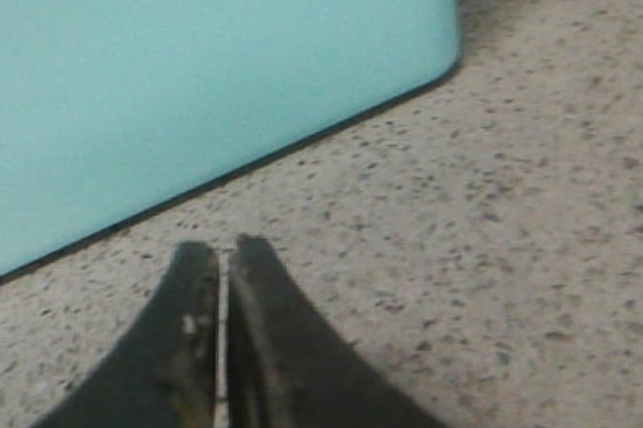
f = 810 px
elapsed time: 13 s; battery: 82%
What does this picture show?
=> It shows a close view of dark gripper fingers over a speckled surface, with a light turquoise object beyond them.
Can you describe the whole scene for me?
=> A smooth light turquoise object with a rounded corner rests on a pale, speckled surface. Two dark gripper fingers reach in from the bottom edge, with a narrow gap between them. The image is somewhat blurry, and nothing else stands out on the surface.
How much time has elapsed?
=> 13 s have elapsed.
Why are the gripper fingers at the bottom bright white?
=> The gripper fingers are dark, not bright white.
How far forward, along the gripper's axis, is the box at (53,58) from the tips of the jaws in inches?
=> 2.7
quick check: the box at (53,58) left or right of the tool tip
=> left
